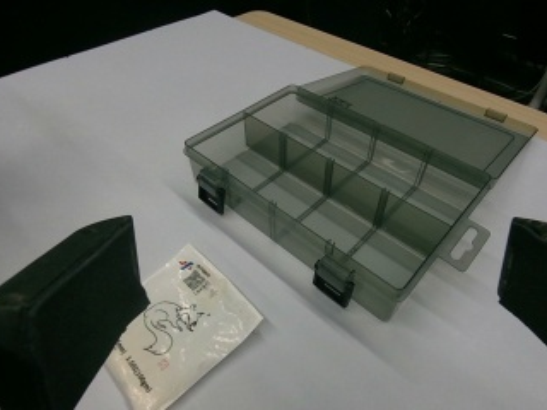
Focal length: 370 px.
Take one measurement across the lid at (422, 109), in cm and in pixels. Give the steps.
Real span ≈ 19.9 cm
Endpoints: (344, 71), (515, 154)
Span in the image = √((515 − 344)² + (154 − 71)²) = 190 px
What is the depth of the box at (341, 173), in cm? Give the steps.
Real span ≈ 21.6 cm
Endpoints: (224, 120), (486, 238)
Span in the image = √((486 − 224)² + (238 − 120)²) = 287 px
Depth = focal length × real span / span in the image = 370 × 21.6 / 287 = 27.8 cm
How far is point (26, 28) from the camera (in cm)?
61.5
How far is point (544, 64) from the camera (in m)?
1.653
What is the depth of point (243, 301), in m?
0.230
